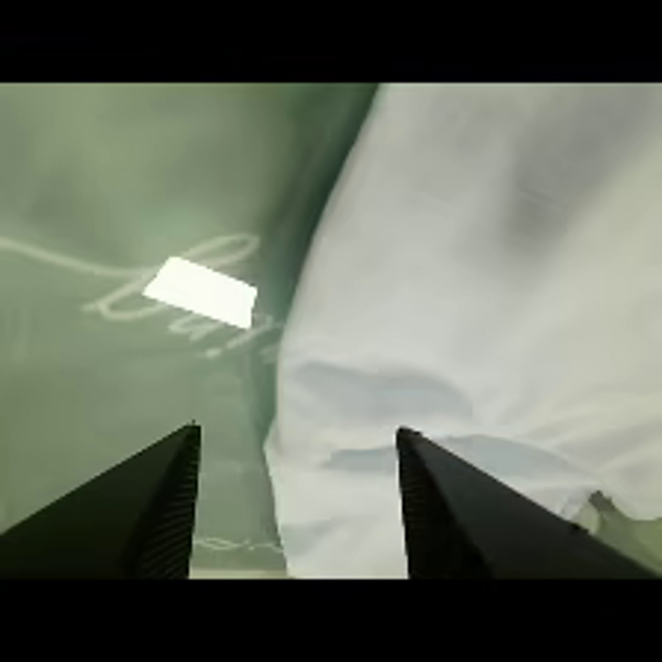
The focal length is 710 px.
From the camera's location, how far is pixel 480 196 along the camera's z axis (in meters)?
0.20

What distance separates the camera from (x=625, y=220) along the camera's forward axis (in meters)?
0.23

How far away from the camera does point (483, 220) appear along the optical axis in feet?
0.67

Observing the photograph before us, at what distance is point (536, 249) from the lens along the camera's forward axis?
0.729 feet

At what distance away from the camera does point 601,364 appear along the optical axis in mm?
287

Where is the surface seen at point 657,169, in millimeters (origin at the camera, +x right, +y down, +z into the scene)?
(104, -52, 212)

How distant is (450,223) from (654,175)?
6.7 cm

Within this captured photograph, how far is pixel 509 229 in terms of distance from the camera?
0.693ft

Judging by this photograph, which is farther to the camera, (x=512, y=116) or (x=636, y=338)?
(x=636, y=338)

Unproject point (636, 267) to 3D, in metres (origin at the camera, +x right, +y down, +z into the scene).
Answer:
(0.114, -0.026, 0.246)

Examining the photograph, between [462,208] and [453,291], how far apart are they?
1.32 inches

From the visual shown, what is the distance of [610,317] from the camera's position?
10.38 inches

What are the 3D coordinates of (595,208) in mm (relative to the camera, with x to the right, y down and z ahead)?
(88, -41, 217)

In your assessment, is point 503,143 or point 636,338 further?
point 636,338

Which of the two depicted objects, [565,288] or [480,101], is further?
[565,288]

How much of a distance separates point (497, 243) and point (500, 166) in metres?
0.03

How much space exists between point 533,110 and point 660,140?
48 millimetres

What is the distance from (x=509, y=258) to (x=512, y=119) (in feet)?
0.17

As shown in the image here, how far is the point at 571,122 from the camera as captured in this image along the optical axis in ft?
0.62

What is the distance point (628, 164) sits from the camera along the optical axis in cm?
20.7

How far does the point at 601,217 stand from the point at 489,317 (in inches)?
1.86
